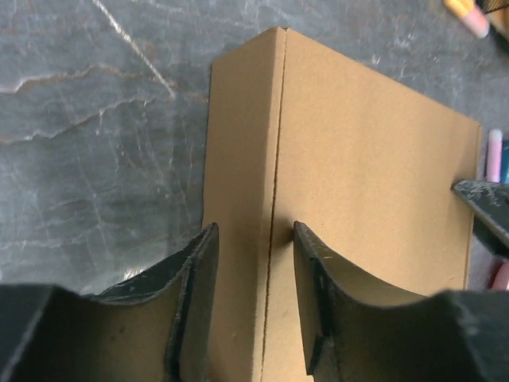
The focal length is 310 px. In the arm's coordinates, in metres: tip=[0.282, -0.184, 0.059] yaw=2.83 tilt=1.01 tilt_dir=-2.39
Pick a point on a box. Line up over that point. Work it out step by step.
Box: at (320, 142)
Going straight down, the gripper lands at: (255, 231)
Gap right in the picture ≈ 0.032 m
Gap up in the picture ≈ 0.043 m
Picture right, in the arm's axes = (cos(yaw), sin(yaw)) = (cos(2.83), sin(2.83)) = (-0.952, 0.307)
Picture up, in the arm's axes = (-sin(yaw), cos(yaw)) = (-0.307, -0.952)
Move = gap right × picture right + gap up × picture up = 0.032 × (-0.952, 0.307) + 0.043 × (-0.307, -0.952) = (-0.044, -0.031) m
Goal = tip + move = (0.282, -0.184) + (-0.044, -0.031) = (0.238, -0.215) m
Distance to move = √((-0.044)² + (-0.031)²) = 0.054 m
Already lined up (within 0.02 m)? 0.054 ≥ 0.02, so no
